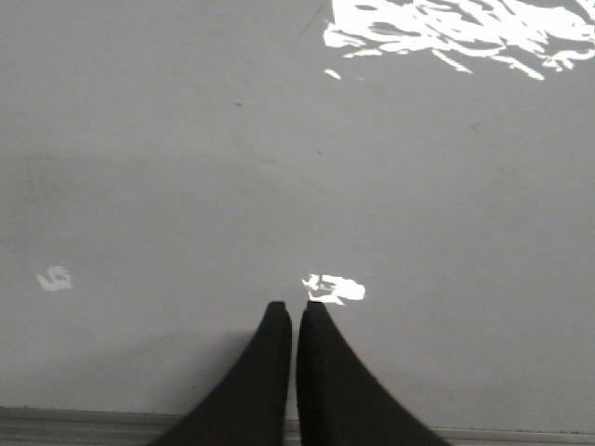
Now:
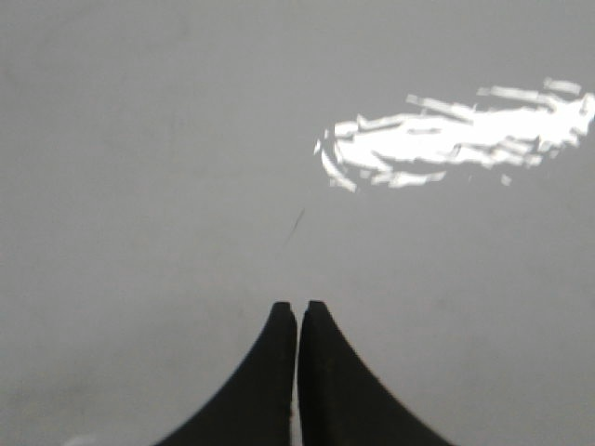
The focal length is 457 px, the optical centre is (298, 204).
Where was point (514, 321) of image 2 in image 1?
[559, 151]
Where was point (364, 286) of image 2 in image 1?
[394, 89]
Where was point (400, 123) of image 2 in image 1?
out of view
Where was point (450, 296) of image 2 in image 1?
[493, 114]
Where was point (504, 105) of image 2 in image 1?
out of view
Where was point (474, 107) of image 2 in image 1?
out of view
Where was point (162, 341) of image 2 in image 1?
[142, 116]
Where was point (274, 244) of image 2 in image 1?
[292, 20]
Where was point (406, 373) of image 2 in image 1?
[424, 192]
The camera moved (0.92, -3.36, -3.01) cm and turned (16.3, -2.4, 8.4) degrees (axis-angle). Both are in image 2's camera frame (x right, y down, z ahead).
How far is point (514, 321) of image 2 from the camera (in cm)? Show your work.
Match in image 1: (559, 151)
Lens distortion: small
Without the rotation = (559, 151) rotated by (-16.3, 2.4, -8.4) degrees = (583, 242)
Shift in y = 242 − 321 = -79 px
Pixels from centre = 242 − 204 = 38 px
Depth = (focal length × move down − pixels from centre × move ahead) ÷ shift = (457 × (-3.36) − 38 × (-3.01)) ÷ (-79) = (-1535.52 − (-114.38)) ÷ (-79) = -1421.14 ÷ (-79) = 18.0 cm
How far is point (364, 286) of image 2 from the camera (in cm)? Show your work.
Match in image 1: (394, 89)
Lens distortion: small
Without the rotation = (394, 89) rotated by (-16.3, 2.4, -8.4) degrees = (403, 207)
Shift in y = 207 − 286 = -79 px
Pixels from centre = 207 − 204 = 3 px
Depth = (focal length × move down − pixels from centre × move ahead) ÷ shift = (457 × (-3.36) − 3 × (-3.01)) ÷ (-79) = (-1535.52 − (-9.03)) ÷ (-79) = -1526.49 ÷ (-79) = 19.3 cm
